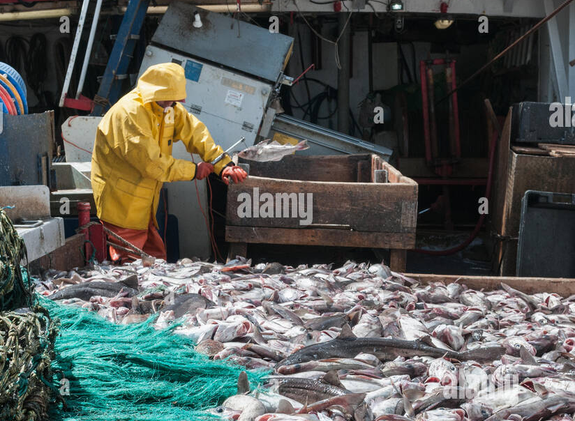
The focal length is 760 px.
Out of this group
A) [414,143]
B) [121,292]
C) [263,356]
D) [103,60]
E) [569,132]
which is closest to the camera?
[263,356]

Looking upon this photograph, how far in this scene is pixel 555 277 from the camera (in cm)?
722

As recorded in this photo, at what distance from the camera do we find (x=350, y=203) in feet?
22.6

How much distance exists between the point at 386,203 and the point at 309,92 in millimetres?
5983

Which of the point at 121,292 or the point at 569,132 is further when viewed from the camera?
the point at 569,132

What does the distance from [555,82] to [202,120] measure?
14.3 feet

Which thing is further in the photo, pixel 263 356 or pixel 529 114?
pixel 529 114

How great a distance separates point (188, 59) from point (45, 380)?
6.42 m

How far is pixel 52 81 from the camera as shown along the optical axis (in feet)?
39.9

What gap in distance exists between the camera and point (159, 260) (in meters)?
6.57

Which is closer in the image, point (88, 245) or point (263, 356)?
point (263, 356)

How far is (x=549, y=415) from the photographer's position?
11.5ft

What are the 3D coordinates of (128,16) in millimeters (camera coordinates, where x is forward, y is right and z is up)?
(8983, -1869, 2273)

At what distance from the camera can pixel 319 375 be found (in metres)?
3.76

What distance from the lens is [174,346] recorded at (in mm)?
4025

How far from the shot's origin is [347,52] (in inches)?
487

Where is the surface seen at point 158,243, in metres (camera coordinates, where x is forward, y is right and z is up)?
(7.60, -1.30, -0.33)

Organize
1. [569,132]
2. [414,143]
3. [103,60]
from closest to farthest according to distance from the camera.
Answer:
[569,132], [103,60], [414,143]

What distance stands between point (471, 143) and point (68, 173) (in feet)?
22.9

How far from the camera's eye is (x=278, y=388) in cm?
358

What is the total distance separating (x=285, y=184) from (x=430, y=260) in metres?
3.39

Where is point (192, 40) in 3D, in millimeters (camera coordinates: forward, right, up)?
(9158, -1130, 2025)

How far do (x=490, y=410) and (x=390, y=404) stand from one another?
47 cm
